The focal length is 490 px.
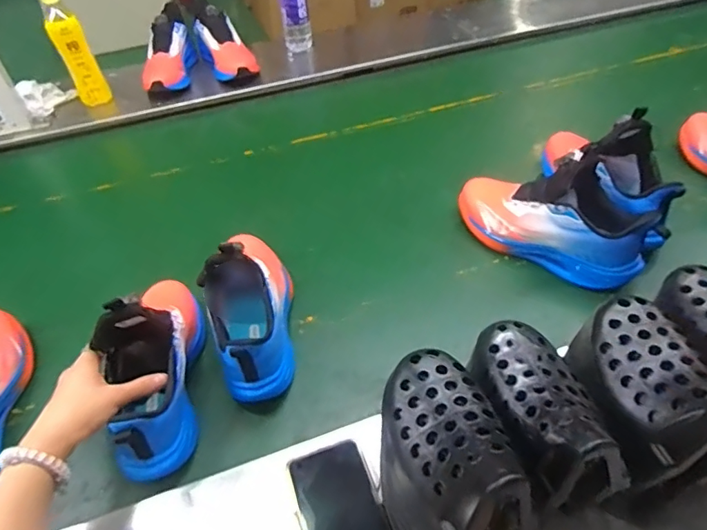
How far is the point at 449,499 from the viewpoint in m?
0.33

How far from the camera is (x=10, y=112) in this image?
97.5 cm

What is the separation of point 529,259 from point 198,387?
486 mm

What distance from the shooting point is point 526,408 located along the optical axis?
37.2 cm

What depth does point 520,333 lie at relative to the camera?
422 mm

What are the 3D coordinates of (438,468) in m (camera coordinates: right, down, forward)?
(0.059, 0.143, 0.344)

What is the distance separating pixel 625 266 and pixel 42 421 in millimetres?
688

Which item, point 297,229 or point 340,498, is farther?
point 297,229

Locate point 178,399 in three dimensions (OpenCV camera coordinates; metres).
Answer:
(-0.185, 0.142, 0.519)

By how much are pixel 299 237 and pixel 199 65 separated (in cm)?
61.8

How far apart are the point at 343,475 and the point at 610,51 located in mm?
1259

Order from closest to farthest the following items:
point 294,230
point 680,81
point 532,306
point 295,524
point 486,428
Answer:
point 486,428, point 295,524, point 532,306, point 294,230, point 680,81

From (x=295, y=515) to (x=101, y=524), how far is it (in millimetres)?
199

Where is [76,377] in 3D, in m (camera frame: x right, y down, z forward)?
(-0.274, 0.111, 0.486)

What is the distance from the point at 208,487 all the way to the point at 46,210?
0.64 metres

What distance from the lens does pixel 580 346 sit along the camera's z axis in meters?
0.48

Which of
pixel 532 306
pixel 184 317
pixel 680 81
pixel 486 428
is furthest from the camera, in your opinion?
pixel 680 81

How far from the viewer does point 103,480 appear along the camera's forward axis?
1.736 feet

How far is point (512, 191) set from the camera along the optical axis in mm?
726

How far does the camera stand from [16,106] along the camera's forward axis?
3.217 ft

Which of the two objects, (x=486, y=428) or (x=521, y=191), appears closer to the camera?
(x=486, y=428)

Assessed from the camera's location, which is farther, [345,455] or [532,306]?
[532,306]

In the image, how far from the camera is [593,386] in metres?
0.44
